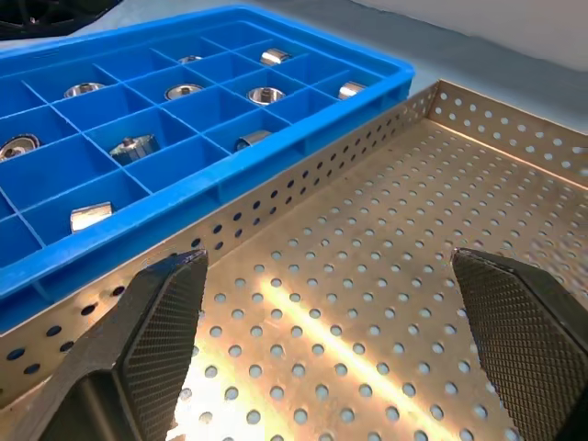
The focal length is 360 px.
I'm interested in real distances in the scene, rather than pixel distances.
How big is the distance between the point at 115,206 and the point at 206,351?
0.113 meters

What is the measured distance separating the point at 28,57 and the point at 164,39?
13.0 cm

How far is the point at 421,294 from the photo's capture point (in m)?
0.231

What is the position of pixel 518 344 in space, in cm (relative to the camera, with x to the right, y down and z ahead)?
(4.7, 2.6, 7.4)

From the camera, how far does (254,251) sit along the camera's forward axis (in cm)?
24.5

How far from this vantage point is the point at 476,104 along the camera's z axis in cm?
34.5

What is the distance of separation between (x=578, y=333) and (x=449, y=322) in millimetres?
169

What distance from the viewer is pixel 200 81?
342 mm

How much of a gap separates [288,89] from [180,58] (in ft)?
0.457

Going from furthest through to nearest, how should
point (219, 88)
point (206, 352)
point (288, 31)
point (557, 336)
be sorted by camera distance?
point (288, 31) > point (219, 88) > point (206, 352) > point (557, 336)

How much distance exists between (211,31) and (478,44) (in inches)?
16.39

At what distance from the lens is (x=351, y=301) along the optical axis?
22.4cm

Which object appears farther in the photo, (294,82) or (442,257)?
(294,82)

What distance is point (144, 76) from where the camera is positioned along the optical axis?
324 mm

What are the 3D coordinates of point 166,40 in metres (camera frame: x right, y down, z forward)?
(-0.129, -0.190, 0.382)

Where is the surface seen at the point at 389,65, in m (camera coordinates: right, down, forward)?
(0.093, -0.143, 0.335)

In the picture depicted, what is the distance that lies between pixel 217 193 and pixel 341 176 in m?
0.130

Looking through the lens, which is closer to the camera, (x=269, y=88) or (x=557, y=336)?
(x=557, y=336)

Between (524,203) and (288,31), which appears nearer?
(524,203)

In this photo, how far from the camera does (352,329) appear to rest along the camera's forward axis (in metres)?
0.211

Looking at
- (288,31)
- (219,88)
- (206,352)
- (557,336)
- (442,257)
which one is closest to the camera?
(557,336)

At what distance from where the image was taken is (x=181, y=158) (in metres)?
0.259

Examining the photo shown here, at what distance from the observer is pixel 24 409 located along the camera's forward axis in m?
0.157
